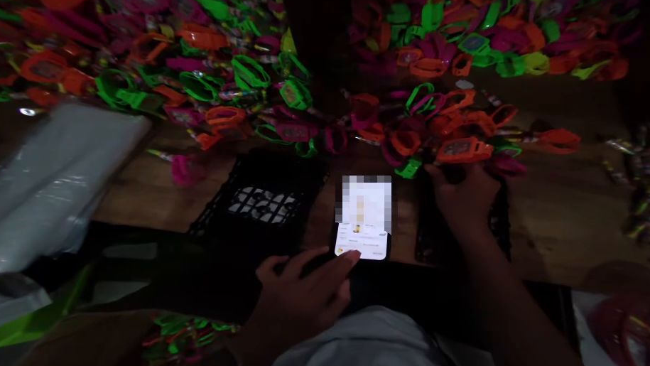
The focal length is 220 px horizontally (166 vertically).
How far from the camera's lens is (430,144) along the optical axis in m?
0.31

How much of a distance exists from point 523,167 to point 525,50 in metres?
0.29

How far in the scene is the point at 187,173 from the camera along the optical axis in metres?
0.33

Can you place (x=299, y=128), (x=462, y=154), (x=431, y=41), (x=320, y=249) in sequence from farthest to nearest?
(x=431, y=41), (x=299, y=128), (x=320, y=249), (x=462, y=154)

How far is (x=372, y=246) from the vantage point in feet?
0.94

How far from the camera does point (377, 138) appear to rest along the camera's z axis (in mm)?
320

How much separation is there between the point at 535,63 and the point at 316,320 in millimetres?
598

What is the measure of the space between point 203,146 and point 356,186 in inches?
8.62

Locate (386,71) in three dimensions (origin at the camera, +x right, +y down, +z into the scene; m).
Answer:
(0.107, -0.254, 0.366)

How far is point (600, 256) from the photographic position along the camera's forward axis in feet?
0.89

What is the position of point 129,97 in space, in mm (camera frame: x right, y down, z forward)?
(-257, -152, 324)

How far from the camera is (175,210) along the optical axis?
0.34m

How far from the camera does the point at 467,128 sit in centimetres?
32.7

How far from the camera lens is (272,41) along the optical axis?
33.0 cm

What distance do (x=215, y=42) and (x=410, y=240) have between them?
1.490 feet

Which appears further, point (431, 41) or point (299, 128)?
point (431, 41)

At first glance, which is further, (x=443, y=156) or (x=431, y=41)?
(x=431, y=41)

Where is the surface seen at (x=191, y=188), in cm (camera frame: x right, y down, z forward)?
(-18.9, 1.1, 34.4)

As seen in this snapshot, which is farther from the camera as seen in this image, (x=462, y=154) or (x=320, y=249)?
(x=320, y=249)

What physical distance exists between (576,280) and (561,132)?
0.914 ft

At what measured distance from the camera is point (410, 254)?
28.6 cm

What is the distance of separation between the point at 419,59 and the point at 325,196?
1.142 ft

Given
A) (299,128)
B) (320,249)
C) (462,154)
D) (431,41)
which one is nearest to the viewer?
(462,154)
